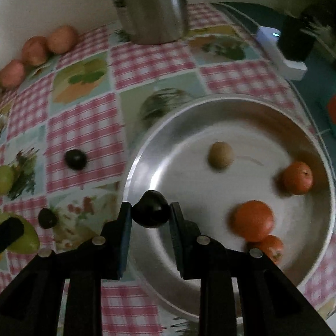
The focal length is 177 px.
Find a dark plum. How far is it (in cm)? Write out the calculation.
Pixel: (151, 208)
Edges: (140, 225), (164, 197)
Apparent span = √((164 − 140)² + (225 − 197)²) = 37 px
Actual span ≈ 2.5 cm
Depth = focal length × actual span / apparent span = 177 × 2.5 / 37 = 12.0 cm
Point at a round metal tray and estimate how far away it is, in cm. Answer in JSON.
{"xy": [145, 148], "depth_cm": 16.8}
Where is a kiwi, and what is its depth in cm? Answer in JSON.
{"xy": [220, 155], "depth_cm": 16.1}
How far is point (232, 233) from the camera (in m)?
0.15
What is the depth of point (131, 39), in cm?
26.4
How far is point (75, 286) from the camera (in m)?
0.05
